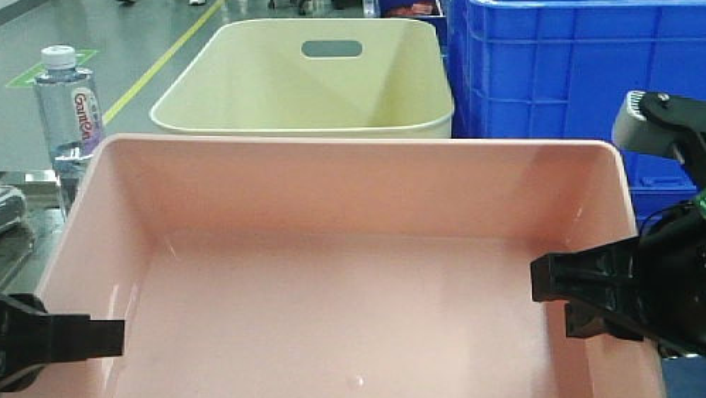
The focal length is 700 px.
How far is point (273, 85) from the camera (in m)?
0.889
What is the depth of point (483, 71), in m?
0.575
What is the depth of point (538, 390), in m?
0.436
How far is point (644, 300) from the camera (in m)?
0.339
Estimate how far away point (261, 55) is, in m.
0.872
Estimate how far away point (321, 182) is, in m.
0.459
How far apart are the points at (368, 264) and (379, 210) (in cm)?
4.1
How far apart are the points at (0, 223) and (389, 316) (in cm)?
59.1
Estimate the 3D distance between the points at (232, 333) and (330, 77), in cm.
49.7
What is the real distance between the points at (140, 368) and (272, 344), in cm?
8.5
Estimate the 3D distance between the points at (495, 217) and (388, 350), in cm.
11.8
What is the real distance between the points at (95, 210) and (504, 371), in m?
0.270
